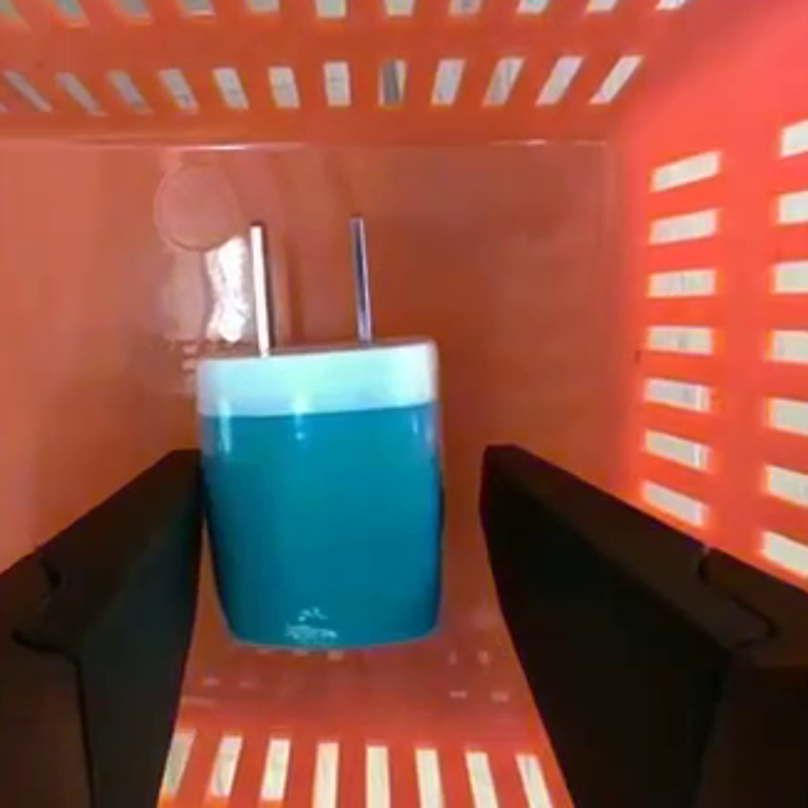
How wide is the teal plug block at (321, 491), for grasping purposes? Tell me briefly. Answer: 1.1 inches or so.
